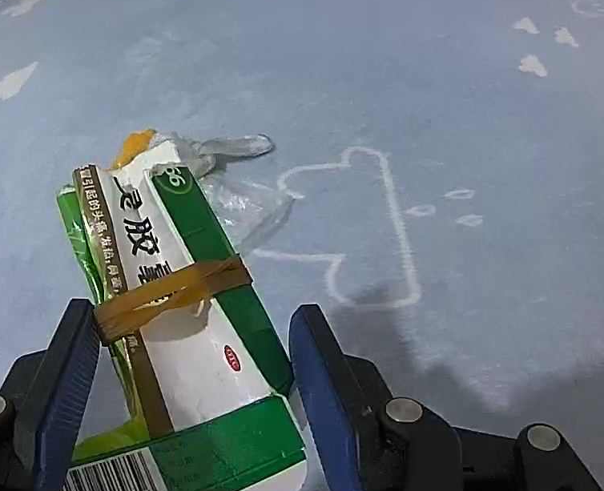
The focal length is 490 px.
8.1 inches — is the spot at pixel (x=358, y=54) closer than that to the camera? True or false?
False.

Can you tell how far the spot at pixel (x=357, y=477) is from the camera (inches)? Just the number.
2.9

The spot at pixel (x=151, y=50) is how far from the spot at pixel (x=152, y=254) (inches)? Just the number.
16.7

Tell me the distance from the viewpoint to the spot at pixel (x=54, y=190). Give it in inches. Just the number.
13.6

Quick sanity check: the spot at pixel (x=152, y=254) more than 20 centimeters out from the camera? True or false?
False.

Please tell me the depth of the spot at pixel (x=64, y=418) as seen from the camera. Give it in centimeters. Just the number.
8.0

